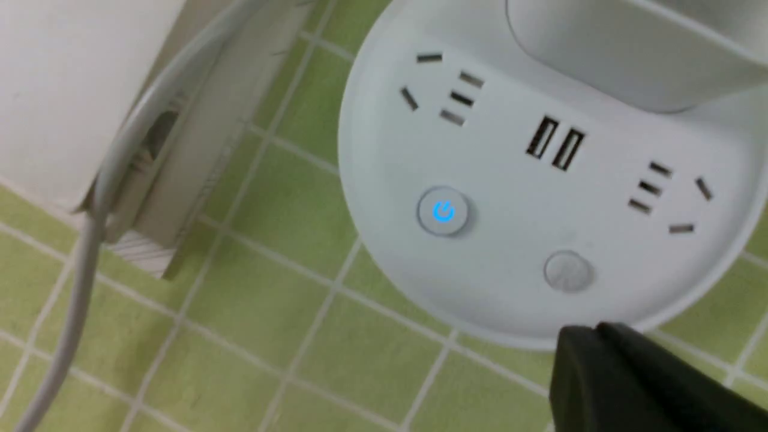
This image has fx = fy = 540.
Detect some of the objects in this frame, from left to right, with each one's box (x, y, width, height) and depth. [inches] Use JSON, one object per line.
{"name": "white cable", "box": [14, 0, 253, 432], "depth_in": 6.5}
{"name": "white power strip", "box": [339, 0, 429, 349], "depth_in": 6.6}
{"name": "white plastic box", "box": [507, 0, 261, 112], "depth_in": 4.9}

